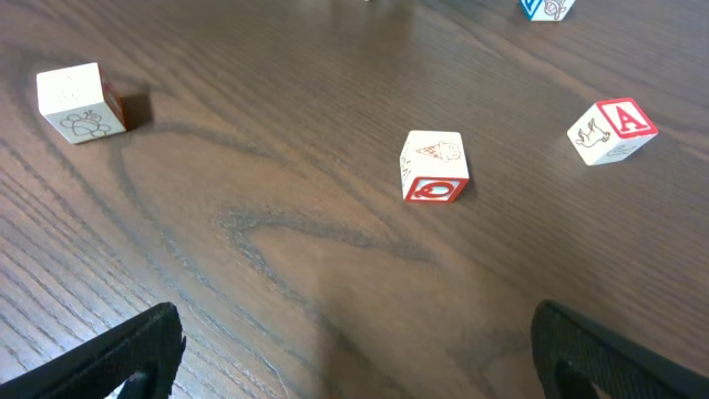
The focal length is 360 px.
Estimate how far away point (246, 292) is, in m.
0.18
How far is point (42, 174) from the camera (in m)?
0.20
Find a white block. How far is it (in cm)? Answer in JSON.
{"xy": [84, 104], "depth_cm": 19.0}
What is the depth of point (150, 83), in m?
0.24
